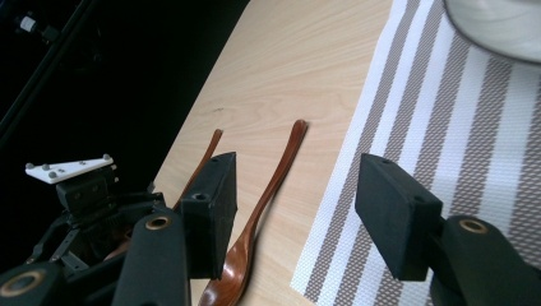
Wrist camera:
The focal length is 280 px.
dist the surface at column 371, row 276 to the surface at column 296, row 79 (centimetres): 22
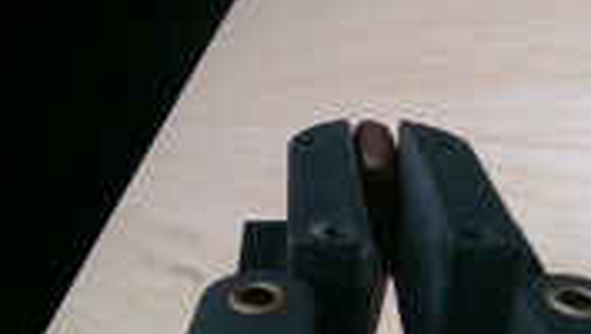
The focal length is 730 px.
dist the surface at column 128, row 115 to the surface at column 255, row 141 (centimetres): 82
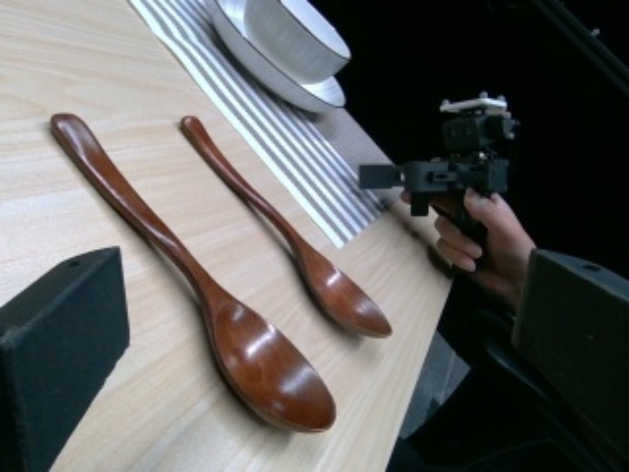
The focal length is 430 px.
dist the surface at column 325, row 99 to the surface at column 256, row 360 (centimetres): 36
